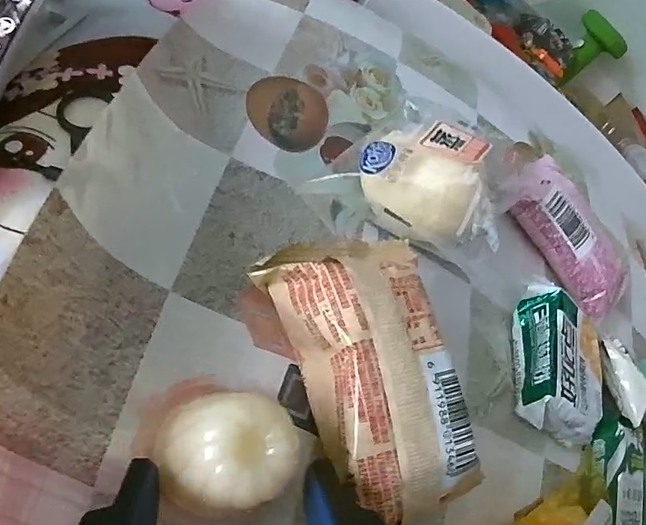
Please give distance of the round pale bun at (226, 460) from the tan snack pack at (379, 372). Spell it out. -> Five centimetres.
Tell me the distance from the viewpoint to the round pale bun at (226, 460). Spell it out. -> Eleven centimetres.
camera to the tan snack pack at (379, 372) distance pls
Spell it out. -> Twelve centimetres.
The point at (318, 277) or the point at (502, 499): which one is farther away from the camera? -> The point at (502, 499).
Determine the distance from the point at (564, 452) to the point at (187, 488). Spell it out. -> Nineteen centimetres.
Can you tell how far the point at (320, 238) is from the camera? Spell it out. -> Eighteen centimetres.
How much distance separates the camera from the point at (187, 488)? Spell it out. -> Eleven centimetres.
